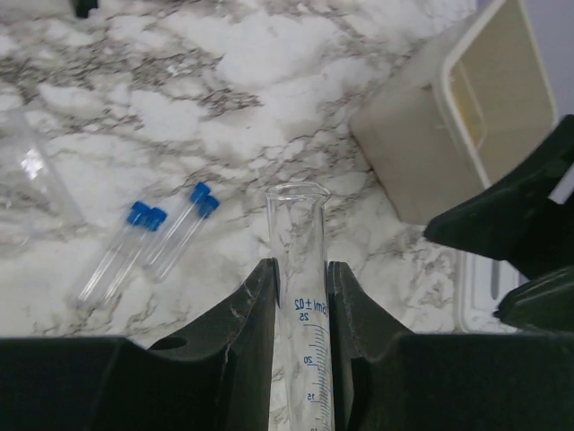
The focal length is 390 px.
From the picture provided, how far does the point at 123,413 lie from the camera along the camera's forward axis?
3.9cm

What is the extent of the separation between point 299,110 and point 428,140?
0.462 feet

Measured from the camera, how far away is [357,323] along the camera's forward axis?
8.4 cm

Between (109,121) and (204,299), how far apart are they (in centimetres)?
15.9

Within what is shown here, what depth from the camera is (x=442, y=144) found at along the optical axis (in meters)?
0.38

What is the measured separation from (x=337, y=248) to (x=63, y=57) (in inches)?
11.94

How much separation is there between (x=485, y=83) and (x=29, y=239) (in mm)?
602

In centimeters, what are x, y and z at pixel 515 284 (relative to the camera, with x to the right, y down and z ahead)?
(44.2, 13.3, 70.7)

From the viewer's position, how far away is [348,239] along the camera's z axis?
0.45m

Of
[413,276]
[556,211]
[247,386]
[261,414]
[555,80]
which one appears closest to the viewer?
[247,386]

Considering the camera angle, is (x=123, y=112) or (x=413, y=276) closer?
(x=123, y=112)

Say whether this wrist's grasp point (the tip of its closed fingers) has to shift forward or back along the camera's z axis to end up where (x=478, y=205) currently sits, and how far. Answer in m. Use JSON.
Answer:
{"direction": "forward", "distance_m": 0.066}

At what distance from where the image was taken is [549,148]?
0.722 ft

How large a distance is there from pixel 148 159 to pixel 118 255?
78 millimetres

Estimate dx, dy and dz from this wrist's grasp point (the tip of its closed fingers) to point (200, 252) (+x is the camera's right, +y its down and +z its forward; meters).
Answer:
(-0.080, 0.011, 0.191)

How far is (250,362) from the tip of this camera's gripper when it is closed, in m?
0.06

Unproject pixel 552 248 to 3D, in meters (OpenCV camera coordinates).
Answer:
(0.163, 0.020, 0.222)

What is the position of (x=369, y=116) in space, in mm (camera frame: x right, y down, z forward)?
(94, -112, 434)

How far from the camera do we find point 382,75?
52.1 cm

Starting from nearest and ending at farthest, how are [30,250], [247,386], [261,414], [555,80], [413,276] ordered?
[247,386], [261,414], [30,250], [413,276], [555,80]

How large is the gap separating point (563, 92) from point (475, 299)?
41.6 centimetres

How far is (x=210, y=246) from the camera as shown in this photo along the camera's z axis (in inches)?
13.63

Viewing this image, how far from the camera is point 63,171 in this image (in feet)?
0.93

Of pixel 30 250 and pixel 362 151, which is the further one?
pixel 362 151

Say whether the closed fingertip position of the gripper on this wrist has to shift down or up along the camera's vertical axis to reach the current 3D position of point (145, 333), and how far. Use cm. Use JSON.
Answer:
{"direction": "down", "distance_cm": 7.0}

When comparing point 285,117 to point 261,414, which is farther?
point 285,117

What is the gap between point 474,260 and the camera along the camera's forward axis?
61.2cm
